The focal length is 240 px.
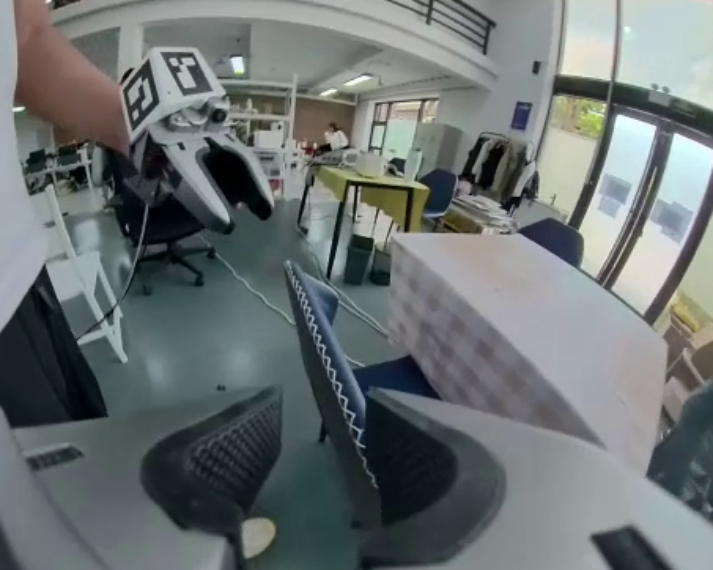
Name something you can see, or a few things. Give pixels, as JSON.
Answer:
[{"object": "backrest", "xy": [328, 347]}]

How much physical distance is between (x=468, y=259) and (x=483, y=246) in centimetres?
16.2

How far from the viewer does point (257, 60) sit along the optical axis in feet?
10.141

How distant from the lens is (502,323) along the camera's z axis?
1.277 feet

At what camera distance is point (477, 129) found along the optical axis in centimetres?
363.1

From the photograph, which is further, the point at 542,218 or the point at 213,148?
the point at 542,218

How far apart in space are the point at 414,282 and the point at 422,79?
5.599 m

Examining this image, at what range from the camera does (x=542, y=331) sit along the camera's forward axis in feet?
1.280

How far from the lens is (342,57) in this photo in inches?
127.18

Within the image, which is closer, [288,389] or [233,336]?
[288,389]

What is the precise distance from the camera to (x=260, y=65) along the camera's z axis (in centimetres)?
330.4

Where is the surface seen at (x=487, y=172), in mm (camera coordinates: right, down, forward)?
(2129, -1765, 3397)

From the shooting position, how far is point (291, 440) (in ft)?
2.694

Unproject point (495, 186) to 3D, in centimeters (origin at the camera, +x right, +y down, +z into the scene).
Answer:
(221.7, -151.7, 337.1)

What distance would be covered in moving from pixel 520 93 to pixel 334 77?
364.6cm

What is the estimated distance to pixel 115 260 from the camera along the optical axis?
4.705 feet

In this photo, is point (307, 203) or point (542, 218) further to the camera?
point (542, 218)

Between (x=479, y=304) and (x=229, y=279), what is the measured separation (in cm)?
160.4
